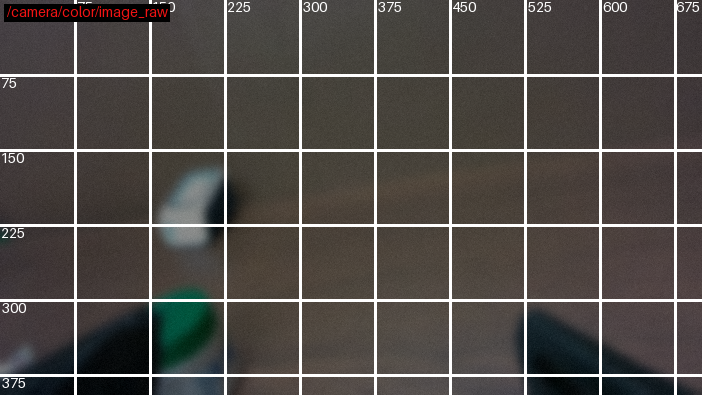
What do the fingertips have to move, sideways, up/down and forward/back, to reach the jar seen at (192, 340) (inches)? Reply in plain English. Getting the fingertips onto the jar seen at (192, 340) requires moving 4.7 in to the left, 5.6 in down and 5.0 in forward.
